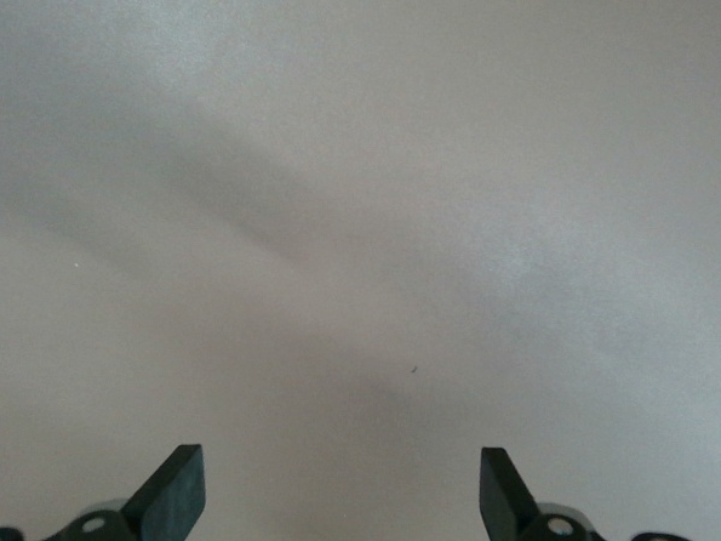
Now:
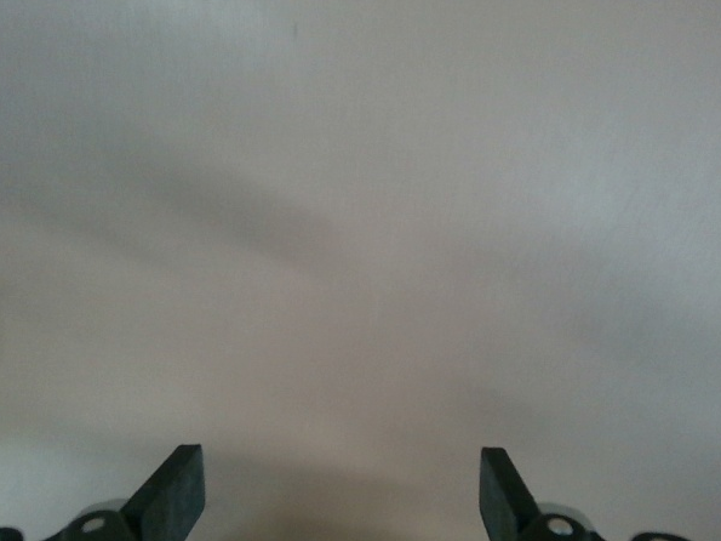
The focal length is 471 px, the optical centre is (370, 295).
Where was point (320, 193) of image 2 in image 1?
[406, 499]
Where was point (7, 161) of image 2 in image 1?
[82, 448]
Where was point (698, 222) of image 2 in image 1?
[720, 540]
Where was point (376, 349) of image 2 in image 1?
out of view
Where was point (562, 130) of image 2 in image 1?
[628, 468]
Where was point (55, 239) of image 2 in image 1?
hidden
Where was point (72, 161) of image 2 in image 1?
[155, 454]
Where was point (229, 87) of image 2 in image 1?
[339, 411]
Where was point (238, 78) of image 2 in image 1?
[350, 404]
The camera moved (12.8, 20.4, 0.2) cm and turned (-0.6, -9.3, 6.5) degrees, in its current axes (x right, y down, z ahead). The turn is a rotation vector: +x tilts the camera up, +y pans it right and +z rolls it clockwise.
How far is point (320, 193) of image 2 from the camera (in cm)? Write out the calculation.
In image 1: (406, 499)
Lens distortion: small
Corrected for the turn = (406, 499) rotated by (0.6, 9.3, -6.5) degrees = (508, 489)
Disparity in y = 489 - 193 = 296 px
Pixels from centre = 489 - 295 = 194 px
Depth = (focal length * move down - pixels from centre * move ahead) / disparity = (471 * 20.4 - 194 * 0.2) / 296 = (9608.4 - 38.8) / 296 = 9569.6 / 296 = 32.3 cm
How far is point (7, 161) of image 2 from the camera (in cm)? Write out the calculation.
In image 1: (82, 448)
Lens distortion: small
Corrected for the turn = (82, 448) rotated by (0.6, 9.3, -6.5) degrees = (196, 456)
Disparity in y = 456 - 161 = 295 px
Pixels from centre = 456 - 295 = 161 px
Depth = (focal length * move down - pixels from centre * move ahead) / disparity = (471 * 20.4 - 161 * 0.2) / 295 = (9608.4 - 32.2) / 295 = 9576.2 / 295 = 32.5 cm
